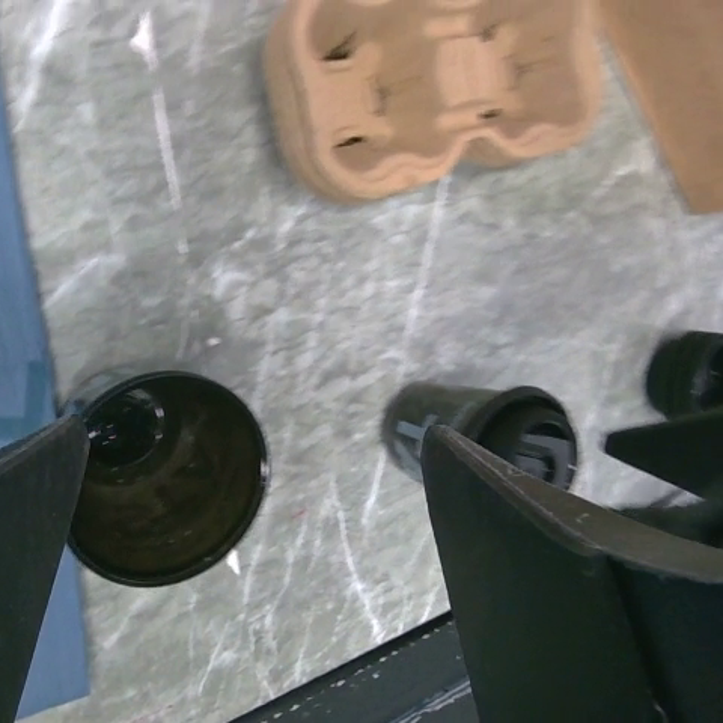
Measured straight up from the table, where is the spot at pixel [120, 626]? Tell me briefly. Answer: It's 0.0 in up.
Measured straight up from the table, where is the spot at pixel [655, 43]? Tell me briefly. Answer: Its height is 1.2 in.
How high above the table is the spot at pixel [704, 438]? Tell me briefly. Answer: It's 6.7 in up.
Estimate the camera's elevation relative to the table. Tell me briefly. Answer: The camera is at 12.6 in.
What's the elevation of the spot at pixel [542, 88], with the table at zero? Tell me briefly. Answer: Its height is 1.8 in.
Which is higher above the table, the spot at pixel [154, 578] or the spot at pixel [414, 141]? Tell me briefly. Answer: It's the spot at pixel [154, 578].
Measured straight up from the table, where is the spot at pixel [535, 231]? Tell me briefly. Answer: It's 0.0 in up.
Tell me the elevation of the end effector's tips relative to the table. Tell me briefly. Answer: The drop is 7.5 in.
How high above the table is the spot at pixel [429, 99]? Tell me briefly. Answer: It's 2.3 in up.
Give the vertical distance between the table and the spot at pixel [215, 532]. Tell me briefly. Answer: Its height is 3.5 in.
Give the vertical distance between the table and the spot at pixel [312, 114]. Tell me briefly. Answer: Its height is 2.7 in.
